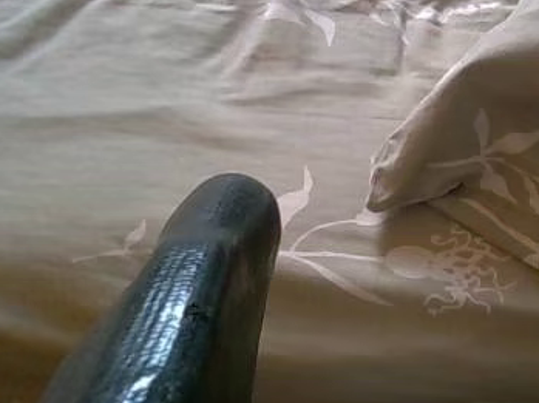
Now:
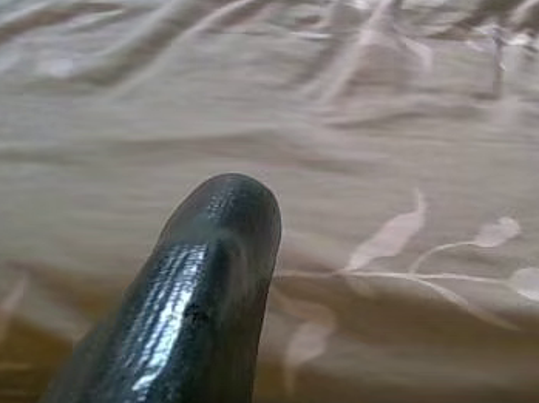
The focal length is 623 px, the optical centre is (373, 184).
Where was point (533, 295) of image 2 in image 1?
[405, 272]
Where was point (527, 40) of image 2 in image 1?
[432, 14]
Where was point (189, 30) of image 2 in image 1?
[94, 0]
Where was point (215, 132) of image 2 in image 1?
[113, 108]
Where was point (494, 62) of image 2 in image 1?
[397, 37]
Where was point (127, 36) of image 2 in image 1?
[31, 6]
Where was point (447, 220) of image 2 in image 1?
[332, 198]
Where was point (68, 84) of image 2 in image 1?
out of view
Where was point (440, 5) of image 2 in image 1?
out of view
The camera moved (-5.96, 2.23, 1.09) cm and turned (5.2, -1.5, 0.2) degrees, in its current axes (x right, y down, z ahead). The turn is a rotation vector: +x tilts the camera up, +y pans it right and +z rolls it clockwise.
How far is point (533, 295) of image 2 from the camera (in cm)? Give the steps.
Same point in image 1: (405, 272)
Lens distortion: small
Without the rotation = (405, 272) rotated by (-5.2, 1.5, -0.2) degrees = (422, 331)
Parallax in x = 422 - 533 = -111 px
Pixels from centre = 422 - 373 = 49 px
Depth = (focal length × move right - pixels from centre × move ahead) / parallax = (623 × (-5.96) - 49 × 1.09) / (-111) = (-3713.08 - 53.41) / (-111) = -3766.49 / (-111) = 33.9 cm
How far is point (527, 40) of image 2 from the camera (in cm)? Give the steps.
Same point in image 1: (432, 14)
Lens distortion: small
Without the rotation = (432, 14) rotated by (-5.2, 1.5, -0.2) degrees = (447, 73)
Parallax in x = 447 - 527 = -80 px
Pixels from centre = 447 - 373 = 74 px
Depth = (focal length × move right - pixels from centre × move ahead) / parallax = (623 × (-5.96) - 74 × 1.09) / (-80) = (-3713.08 - 80.66) / (-80) = -3793.74 / (-80) = 47.4 cm
